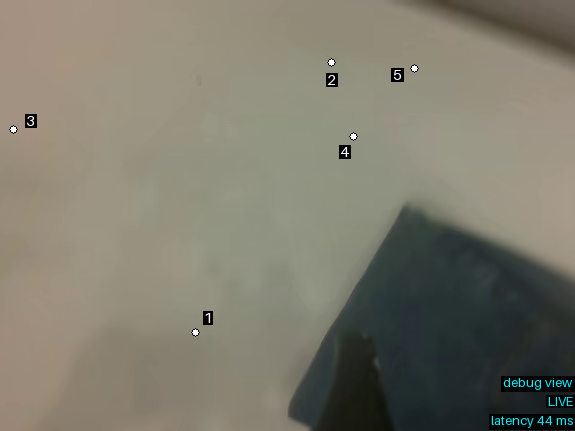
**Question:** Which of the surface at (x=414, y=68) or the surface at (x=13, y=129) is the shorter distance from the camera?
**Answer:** the surface at (x=414, y=68)

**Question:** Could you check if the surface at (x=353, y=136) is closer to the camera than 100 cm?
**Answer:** yes

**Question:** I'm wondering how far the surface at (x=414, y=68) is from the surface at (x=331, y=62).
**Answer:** approx. 8.0 cm

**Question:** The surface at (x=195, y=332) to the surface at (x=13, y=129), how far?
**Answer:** approx. 33.0 cm

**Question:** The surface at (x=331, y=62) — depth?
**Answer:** approx. 53.2 cm

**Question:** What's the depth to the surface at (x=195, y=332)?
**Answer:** approx. 51.3 cm

